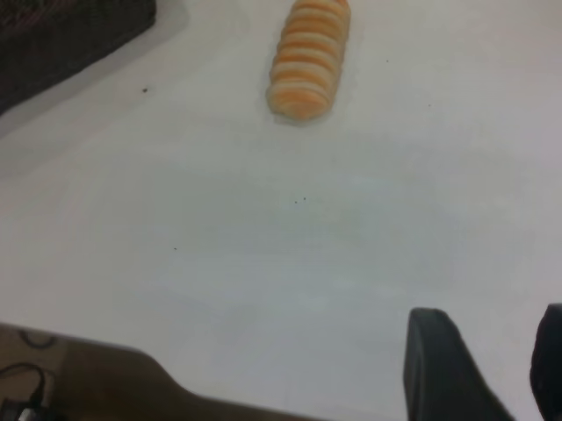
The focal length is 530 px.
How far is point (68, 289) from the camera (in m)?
0.442
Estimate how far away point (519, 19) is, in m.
0.562
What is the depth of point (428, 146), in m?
0.496
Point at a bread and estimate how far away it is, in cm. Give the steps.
Pixel: (306, 58)
Opposite edges: (276, 51), (342, 64)
Size in the image = sqrt((342 - 276)^2 + (64 - 51)^2) = 67 px
True size: about 6.3 cm
Depth = focal length * true size / size in the image = 530 * 6.3 / 67 = 49.8 cm
